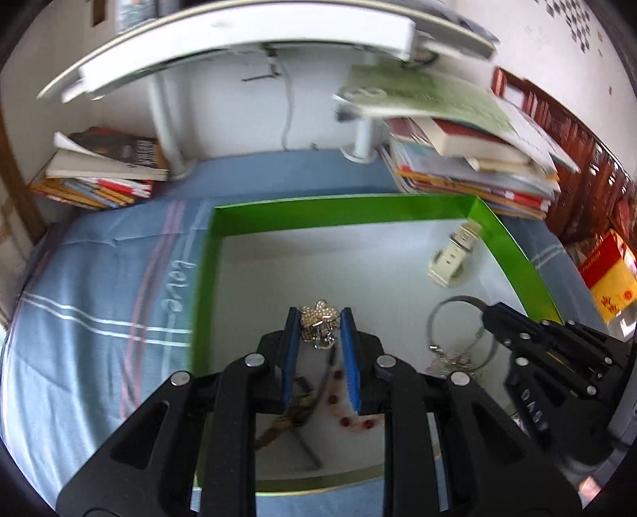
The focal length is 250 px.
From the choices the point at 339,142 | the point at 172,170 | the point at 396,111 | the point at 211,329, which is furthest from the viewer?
the point at 339,142

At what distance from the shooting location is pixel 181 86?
12.32 inches

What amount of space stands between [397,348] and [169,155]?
0.438 meters

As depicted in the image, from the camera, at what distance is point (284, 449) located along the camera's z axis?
130 millimetres

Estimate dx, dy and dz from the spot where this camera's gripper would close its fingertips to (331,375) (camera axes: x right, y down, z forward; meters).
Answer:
(0.011, 0.059, 0.039)

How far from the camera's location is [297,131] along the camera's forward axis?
432 mm

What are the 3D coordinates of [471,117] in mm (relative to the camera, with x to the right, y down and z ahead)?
(142, -125, 169)

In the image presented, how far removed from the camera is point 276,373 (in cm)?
7.5

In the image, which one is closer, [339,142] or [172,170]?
[172,170]

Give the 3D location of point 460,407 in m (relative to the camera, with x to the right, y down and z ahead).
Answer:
(0.041, 0.045, 0.052)

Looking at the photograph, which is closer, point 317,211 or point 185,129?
point 317,211

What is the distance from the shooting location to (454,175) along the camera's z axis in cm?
24.9

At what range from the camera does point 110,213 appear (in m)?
0.287

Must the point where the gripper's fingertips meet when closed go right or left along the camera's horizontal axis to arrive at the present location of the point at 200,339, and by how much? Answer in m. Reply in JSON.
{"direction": "left", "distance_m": 0.071}

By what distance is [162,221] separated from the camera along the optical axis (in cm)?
28.0

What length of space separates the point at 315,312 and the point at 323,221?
113 millimetres

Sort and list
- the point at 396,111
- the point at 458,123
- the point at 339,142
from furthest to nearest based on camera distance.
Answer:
the point at 339,142 > the point at 458,123 > the point at 396,111

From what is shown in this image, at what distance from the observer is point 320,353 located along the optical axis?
182mm

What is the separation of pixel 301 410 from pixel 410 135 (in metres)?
0.302

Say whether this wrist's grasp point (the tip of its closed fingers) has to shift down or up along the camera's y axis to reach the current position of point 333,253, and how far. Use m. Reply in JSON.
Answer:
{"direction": "up", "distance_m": 0.034}

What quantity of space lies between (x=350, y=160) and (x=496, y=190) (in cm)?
25.6

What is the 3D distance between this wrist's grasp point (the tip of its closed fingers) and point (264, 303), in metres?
0.096

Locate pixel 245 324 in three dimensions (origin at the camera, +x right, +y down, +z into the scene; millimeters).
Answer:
(-62, 62, 198)

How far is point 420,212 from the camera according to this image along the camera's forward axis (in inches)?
9.02

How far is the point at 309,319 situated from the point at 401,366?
5.7 cm

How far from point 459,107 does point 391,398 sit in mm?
254

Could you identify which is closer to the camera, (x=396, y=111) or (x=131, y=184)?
(x=396, y=111)
